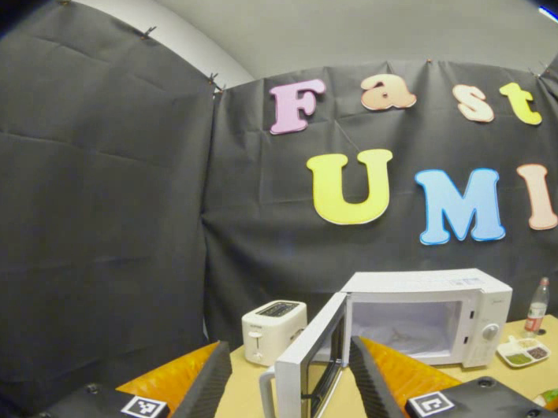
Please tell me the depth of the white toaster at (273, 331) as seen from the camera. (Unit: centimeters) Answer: 59.0
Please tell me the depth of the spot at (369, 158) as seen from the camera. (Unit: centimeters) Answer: 96.5
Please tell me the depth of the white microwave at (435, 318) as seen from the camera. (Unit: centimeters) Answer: 55.5
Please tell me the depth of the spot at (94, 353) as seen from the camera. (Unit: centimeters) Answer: 53.3
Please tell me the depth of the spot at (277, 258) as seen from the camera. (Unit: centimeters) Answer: 101.8
